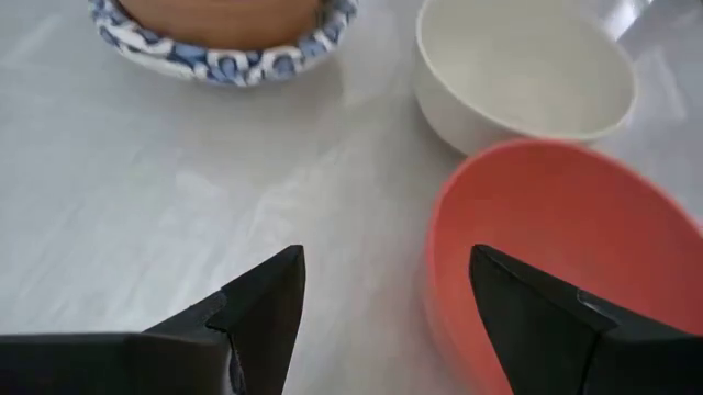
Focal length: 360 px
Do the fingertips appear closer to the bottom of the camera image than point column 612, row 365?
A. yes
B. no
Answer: B
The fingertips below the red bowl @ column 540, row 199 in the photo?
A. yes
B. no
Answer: A
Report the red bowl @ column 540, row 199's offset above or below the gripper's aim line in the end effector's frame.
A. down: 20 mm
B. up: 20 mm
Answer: A
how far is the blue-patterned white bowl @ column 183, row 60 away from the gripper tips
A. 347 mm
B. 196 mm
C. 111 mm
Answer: B
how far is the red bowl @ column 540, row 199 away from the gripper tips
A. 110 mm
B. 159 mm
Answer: B
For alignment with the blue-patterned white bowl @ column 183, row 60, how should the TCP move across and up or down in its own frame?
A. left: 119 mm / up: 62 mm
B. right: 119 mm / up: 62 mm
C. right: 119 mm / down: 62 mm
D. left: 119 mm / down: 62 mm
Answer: A
